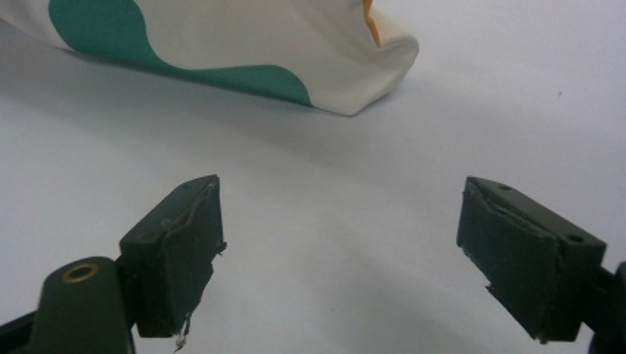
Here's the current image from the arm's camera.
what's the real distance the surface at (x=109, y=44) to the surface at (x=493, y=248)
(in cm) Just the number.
22.8
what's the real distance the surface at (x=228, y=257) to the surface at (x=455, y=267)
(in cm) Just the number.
10.1
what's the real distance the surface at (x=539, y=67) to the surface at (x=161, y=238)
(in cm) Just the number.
25.5
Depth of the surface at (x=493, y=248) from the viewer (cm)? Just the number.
7.9
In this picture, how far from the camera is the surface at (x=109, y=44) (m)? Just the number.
0.196
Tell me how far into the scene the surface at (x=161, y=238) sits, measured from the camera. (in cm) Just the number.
6.5
